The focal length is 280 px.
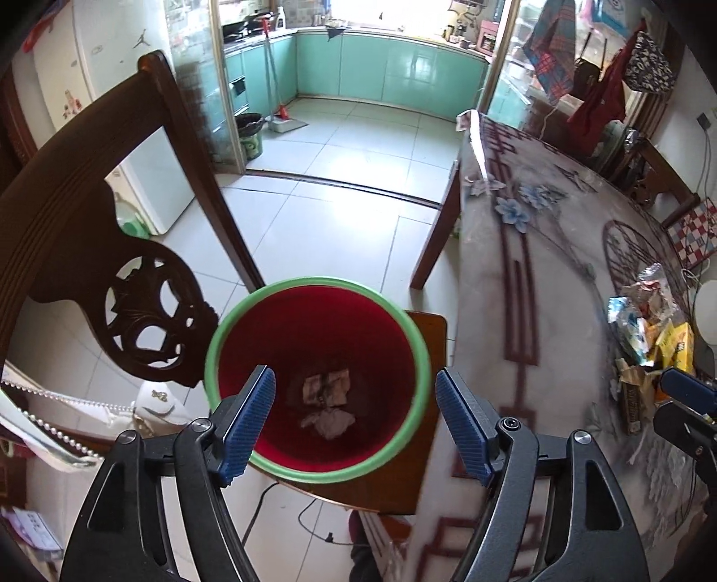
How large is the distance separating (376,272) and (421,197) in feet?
1.956

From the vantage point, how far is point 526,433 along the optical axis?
0.066 m

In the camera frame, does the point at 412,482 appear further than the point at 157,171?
No

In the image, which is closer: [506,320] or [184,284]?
[506,320]

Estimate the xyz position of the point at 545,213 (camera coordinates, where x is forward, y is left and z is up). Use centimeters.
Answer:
(33.1, -29.0, 12.3)

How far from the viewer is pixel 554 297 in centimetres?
25.4

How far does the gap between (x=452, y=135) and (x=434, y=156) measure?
1.644 feet

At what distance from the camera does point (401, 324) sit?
12.03 inches

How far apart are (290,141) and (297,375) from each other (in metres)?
1.758

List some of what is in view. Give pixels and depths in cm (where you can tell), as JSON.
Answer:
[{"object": "patterned paper cup", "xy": [326, 386], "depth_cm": 45.3}, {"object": "crumpled paper ball", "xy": [330, 422], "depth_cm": 42.1}, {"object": "tiled floor", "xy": [359, 179], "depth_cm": 147.5}, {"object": "carved dark wooden chair", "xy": [90, 215]}, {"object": "table", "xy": [538, 251], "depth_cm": 28.7}, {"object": "pearl strap", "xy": [84, 398]}]

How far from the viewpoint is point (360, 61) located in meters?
1.758

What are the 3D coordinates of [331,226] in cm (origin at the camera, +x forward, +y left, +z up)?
(127.6, 10.4, 32.2)

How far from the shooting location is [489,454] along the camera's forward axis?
64 mm

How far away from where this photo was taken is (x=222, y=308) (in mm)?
1039

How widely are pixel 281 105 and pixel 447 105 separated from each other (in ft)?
4.738

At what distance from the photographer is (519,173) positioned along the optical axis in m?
0.378

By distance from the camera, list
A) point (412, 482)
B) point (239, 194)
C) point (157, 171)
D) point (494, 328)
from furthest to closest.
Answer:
point (239, 194) > point (157, 171) > point (412, 482) > point (494, 328)

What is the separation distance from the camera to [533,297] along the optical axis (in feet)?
0.825
